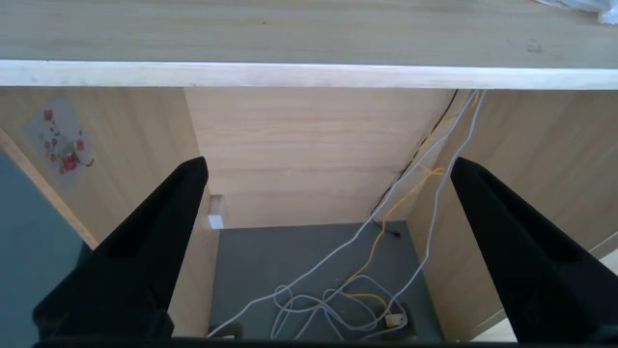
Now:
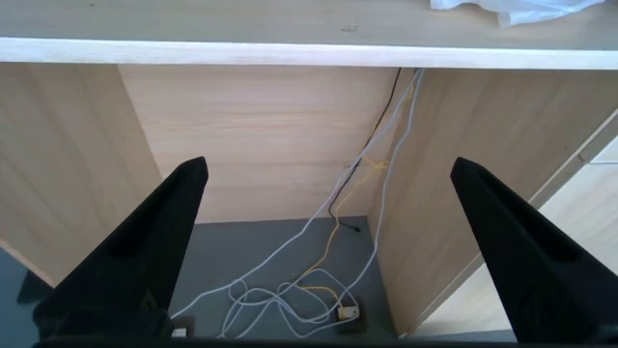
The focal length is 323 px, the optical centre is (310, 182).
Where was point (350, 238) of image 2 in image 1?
[392, 244]
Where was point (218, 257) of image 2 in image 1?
[260, 263]
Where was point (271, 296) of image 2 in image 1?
[318, 303]
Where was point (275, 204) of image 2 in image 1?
[317, 209]
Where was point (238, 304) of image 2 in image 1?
[284, 310]
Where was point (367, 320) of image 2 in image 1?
[415, 328]
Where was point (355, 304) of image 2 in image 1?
[403, 312]
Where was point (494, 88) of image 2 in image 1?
[592, 98]
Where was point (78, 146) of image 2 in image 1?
[155, 157]
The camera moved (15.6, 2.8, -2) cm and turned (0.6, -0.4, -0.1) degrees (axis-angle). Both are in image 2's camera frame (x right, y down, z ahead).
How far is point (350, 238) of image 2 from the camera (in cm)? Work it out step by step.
In image 1: (392, 244)
Lens distortion: small
Without the rotation = (392, 244) rotated by (-0.6, 0.4, 0.1) degrees = (394, 248)
Shift in x = 394 − 350 = 44 px
Pixels from centre = 394 − 310 = 84 px
Depth = (focal length × move right − pixels from centre × move ahead) ÷ shift = (323 × 15.6 − 84 × (-2)) ÷ 44 = (5038.8 − (-168)) ÷ 44 = 5206.8 ÷ 44 = 118.3 cm
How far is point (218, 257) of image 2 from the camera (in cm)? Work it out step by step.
In image 1: (260, 263)
Lens distortion: small
Without the rotation = (260, 263) rotated by (-0.6, 0.4, 0.1) degrees = (262, 266)
Shift in x = 262 − 218 = 44 px
Pixels from centre = 262 − 310 = -48 px
Depth = (focal length × move right − pixels from centre × move ahead) ÷ shift = (323 × 15.6 − (-48) × (-2)) ÷ 44 = (5038.8 − 96) ÷ 44 = 4942.8 ÷ 44 = 112.3 cm
